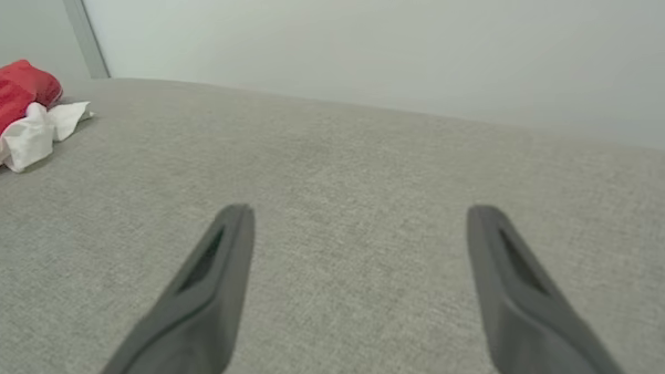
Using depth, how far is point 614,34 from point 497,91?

Somewhere around 4.8in.

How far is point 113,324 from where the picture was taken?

Somewhere near 8.6in.

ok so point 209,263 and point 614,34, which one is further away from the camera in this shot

Point 614,34 is the farther one.

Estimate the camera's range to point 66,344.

Maybe 8.3in.

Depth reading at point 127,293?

That's 9.2in.

